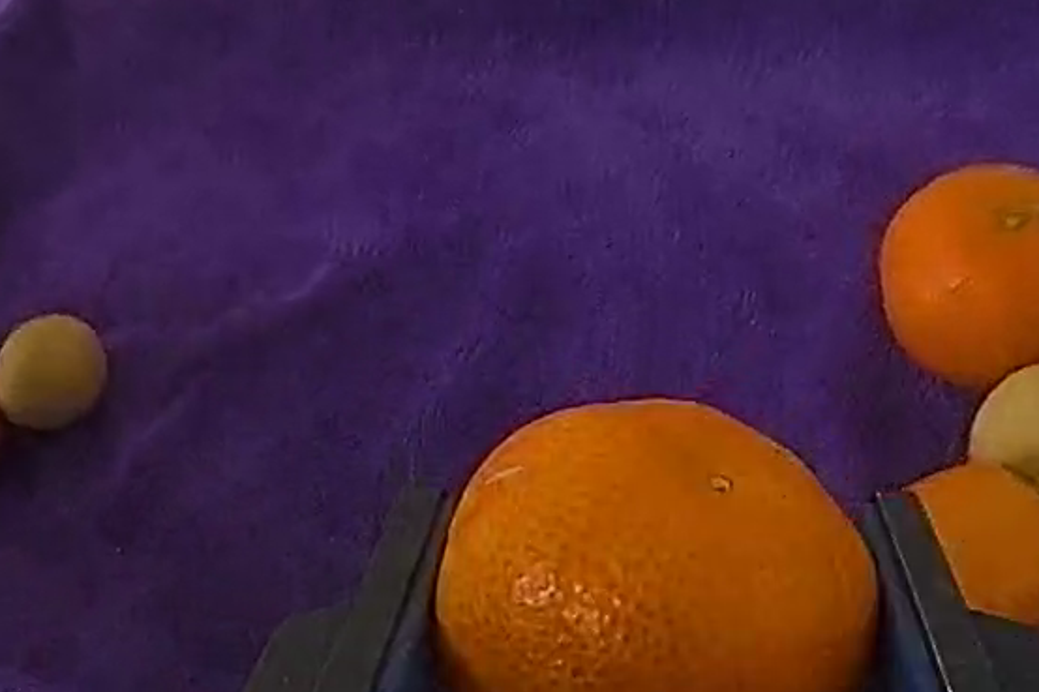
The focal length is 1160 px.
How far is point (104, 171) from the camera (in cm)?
27.8
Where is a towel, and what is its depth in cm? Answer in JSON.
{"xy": [370, 197], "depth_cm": 25.3}
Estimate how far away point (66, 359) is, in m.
0.209
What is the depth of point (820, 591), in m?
0.095
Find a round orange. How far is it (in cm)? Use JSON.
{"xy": [651, 578], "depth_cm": 9.1}
